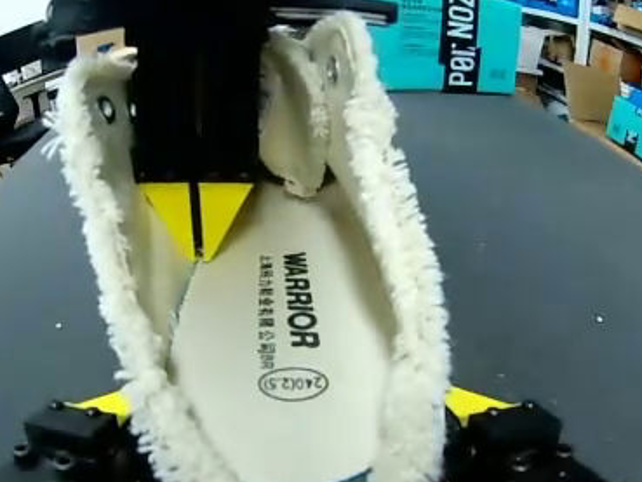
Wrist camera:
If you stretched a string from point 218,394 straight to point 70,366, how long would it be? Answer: approximately 8.6 cm
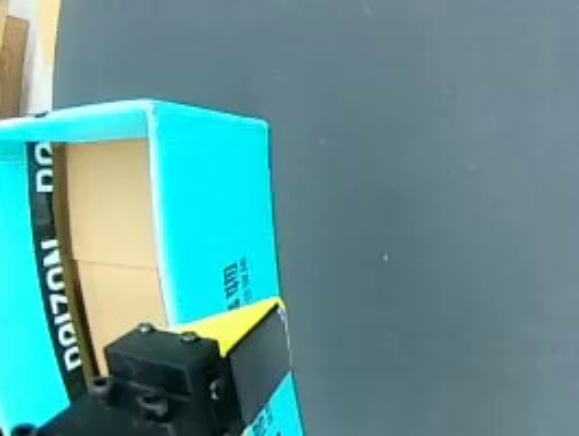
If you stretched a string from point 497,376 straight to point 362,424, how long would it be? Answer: approximately 11.6 cm
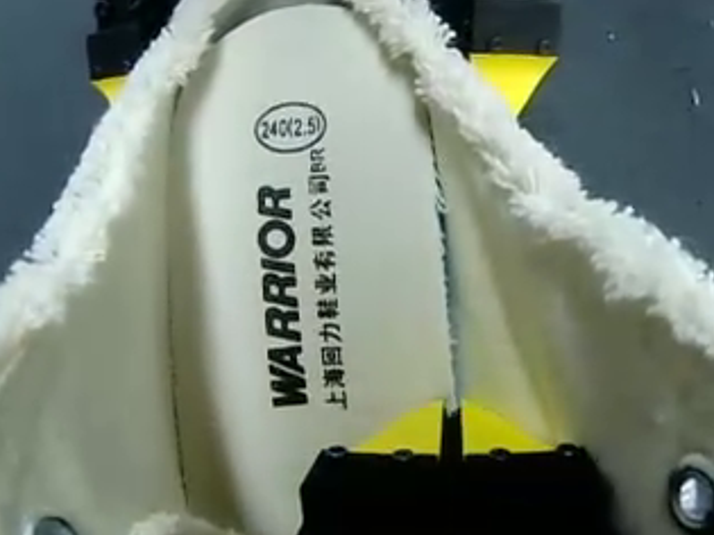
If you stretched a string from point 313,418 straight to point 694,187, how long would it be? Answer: approximately 13.0 cm
